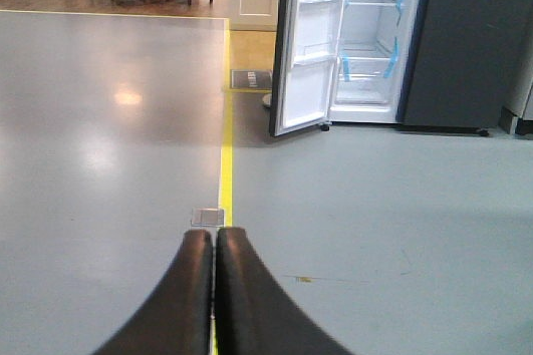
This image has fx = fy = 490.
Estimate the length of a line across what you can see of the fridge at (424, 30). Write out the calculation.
Actual size ~ 116.5 cm
Edges: (277, 30), (522, 30)
Apparent size = 522 - 277 = 245 px
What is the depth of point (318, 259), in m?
1.575
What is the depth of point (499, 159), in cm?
227.8
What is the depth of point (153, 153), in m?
2.262
